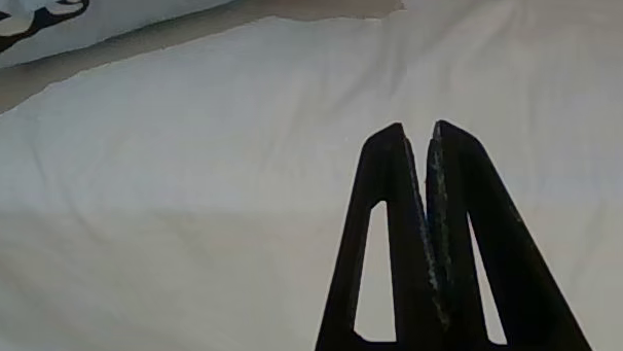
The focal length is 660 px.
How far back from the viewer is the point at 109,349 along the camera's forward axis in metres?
0.465

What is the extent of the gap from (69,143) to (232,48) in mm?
112

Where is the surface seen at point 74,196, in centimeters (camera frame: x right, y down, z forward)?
(-13.4, 1.2, 39.3)

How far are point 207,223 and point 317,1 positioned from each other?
17.4cm

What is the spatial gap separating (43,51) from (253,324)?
0.204 m

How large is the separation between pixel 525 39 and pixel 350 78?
115 millimetres

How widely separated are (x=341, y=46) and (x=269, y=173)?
3.94 inches

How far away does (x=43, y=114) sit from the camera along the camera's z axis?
0.406 m

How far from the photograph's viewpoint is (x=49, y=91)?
41.3 cm

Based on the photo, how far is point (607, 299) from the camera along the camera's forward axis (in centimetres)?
38.7

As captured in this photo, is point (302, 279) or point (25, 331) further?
point (25, 331)

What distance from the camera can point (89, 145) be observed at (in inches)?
15.58

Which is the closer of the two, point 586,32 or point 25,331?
point 586,32

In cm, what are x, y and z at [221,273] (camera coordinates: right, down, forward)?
(-5.3, 5.9, 40.6)

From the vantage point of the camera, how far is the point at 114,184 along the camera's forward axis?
15.32 inches

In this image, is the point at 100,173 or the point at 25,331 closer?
the point at 100,173

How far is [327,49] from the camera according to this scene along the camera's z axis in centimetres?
42.0

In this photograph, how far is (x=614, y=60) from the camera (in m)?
0.394

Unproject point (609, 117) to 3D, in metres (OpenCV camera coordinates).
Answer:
(0.175, -0.034, 0.374)

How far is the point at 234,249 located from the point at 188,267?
34 mm

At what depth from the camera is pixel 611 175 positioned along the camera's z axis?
0.362 m
